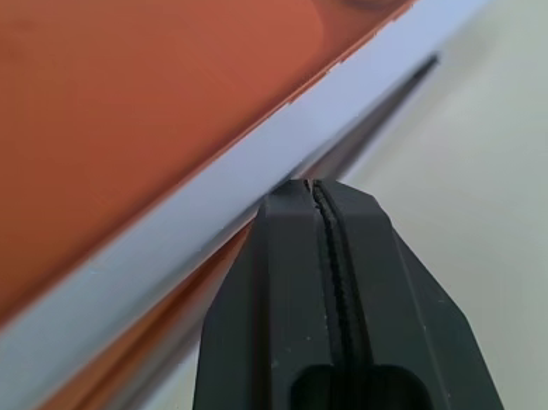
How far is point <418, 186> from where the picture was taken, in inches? 6.4
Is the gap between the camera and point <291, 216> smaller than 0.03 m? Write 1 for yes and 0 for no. 0
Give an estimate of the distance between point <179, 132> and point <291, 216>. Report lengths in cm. 2.6
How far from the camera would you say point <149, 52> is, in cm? 9.4
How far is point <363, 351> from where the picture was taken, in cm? 6.2
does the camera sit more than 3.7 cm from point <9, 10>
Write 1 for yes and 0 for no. 1
